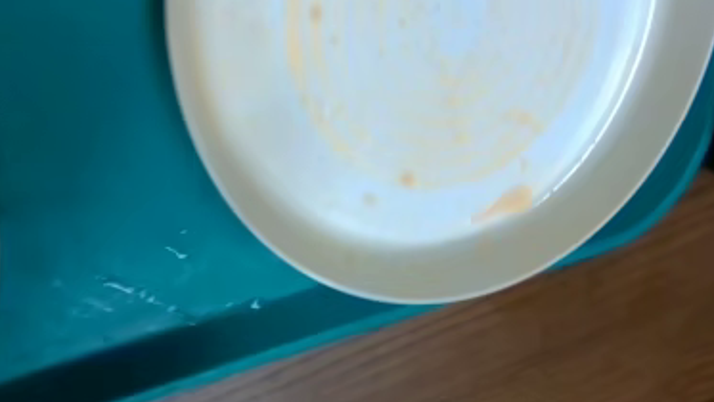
camera-to-tray at <89, 232> distance: 7 inches
pixel <316, 58> observed depth: 8 inches
depth at pixel <211, 83>: 7 inches
closer to viewer pixel <611, 50> vs pixel <104, 320>: Pixel <104, 320>
pixel <638, 136>/pixel <690, 284> closer to camera: Pixel <638, 136>
camera range to pixel <623, 157>: 9 inches
3D dist pixel <104, 320> to pixel <211, 83>: 3 inches
